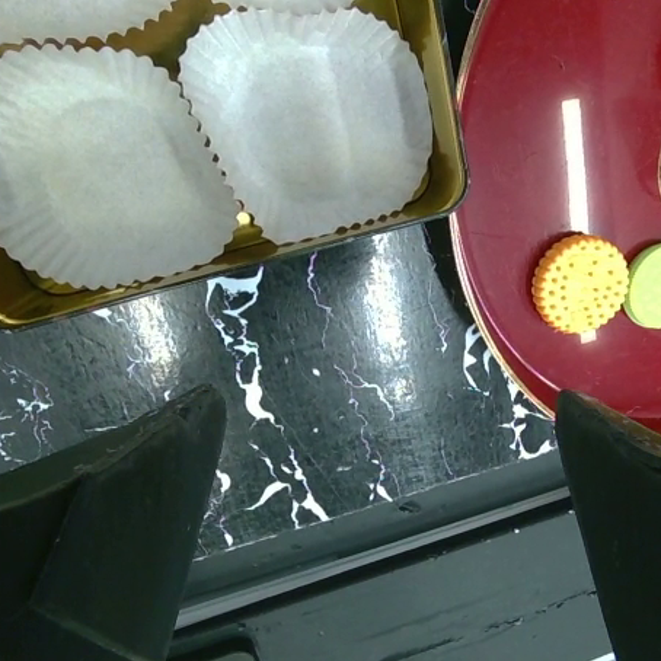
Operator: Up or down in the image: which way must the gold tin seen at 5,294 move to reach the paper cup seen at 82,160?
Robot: up
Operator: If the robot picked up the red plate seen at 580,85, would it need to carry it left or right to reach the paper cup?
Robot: left
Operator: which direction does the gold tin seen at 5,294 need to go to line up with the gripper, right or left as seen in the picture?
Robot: right
